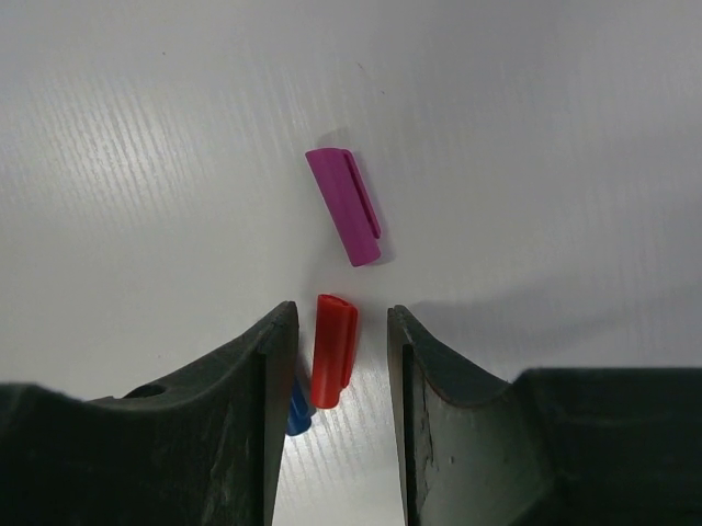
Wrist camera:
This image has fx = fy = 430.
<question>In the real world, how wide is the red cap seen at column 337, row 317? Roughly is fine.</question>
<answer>15 millimeters.</answer>
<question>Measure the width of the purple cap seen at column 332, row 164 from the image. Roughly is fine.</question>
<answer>14 millimeters.</answer>
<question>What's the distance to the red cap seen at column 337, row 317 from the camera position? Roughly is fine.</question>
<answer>153 millimeters.</answer>
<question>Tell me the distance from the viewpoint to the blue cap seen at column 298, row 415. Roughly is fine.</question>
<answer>161 millimeters.</answer>
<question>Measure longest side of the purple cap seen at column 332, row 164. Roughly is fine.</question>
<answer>41 millimeters.</answer>
